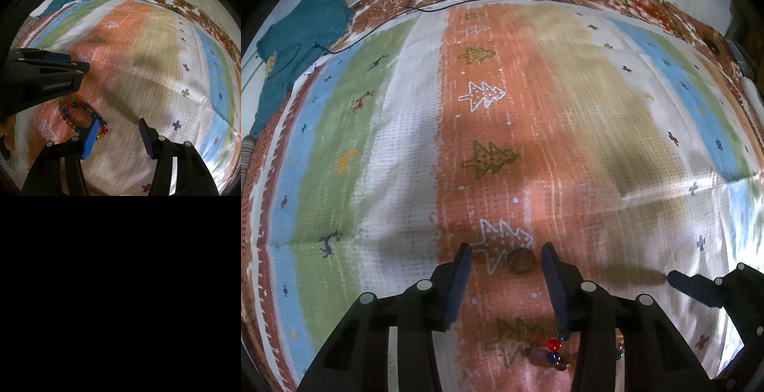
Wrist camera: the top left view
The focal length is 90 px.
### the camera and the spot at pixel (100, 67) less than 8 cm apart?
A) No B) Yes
A)

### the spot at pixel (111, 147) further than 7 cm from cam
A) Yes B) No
A)

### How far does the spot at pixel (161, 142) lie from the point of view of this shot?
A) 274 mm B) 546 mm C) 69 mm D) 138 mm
C)

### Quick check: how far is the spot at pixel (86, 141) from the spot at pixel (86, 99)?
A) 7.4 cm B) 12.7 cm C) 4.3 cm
A)

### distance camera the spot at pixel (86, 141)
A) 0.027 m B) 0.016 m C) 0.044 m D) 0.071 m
D)

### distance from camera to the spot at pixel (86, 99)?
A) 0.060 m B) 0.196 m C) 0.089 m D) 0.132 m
D)

